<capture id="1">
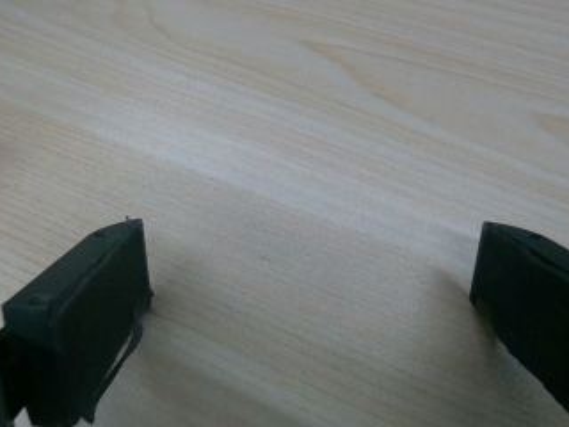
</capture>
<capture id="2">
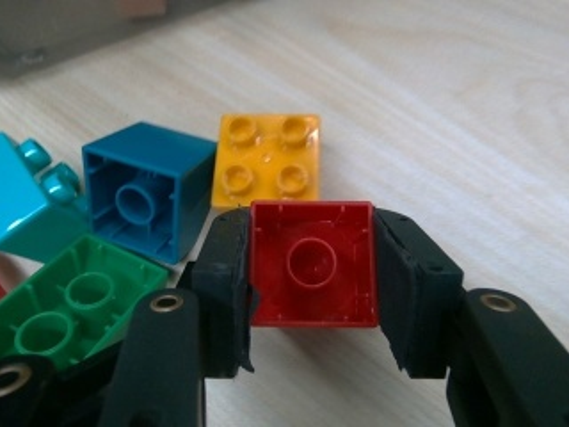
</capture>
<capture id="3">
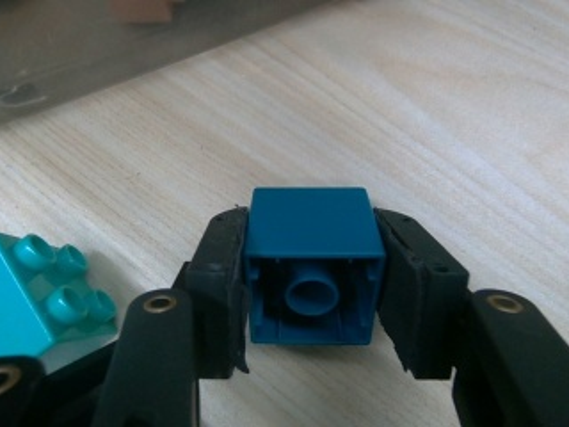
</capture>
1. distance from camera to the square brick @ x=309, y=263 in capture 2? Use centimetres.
9.4
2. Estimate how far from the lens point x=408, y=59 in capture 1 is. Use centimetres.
14.6
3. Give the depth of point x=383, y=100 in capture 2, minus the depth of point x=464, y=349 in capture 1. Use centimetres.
4.7
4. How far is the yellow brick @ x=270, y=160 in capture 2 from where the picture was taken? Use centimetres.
11.6
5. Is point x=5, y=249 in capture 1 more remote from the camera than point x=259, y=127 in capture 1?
no
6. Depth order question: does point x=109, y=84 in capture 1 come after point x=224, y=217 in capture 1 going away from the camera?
yes
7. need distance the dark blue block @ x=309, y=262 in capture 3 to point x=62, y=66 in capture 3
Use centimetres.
11.2
